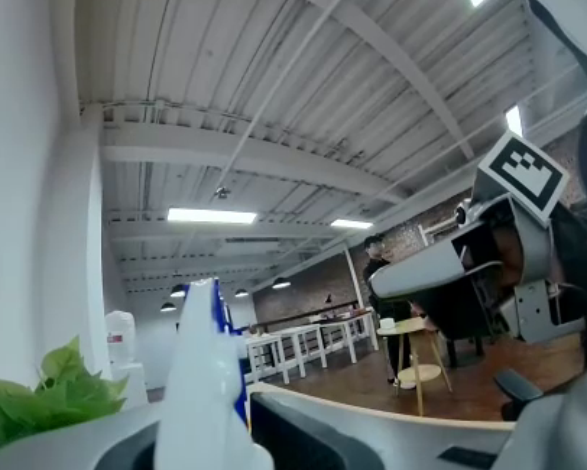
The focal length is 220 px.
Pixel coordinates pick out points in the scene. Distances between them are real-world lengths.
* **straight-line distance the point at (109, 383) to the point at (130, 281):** 4.68 meters
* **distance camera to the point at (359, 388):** 2.03 meters
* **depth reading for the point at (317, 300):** 4.63 meters
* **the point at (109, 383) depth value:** 0.10 meters
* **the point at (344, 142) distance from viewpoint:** 2.93 meters
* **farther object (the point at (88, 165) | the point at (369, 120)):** the point at (369, 120)
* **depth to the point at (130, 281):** 3.53 meters
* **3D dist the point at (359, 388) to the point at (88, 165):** 3.10 meters
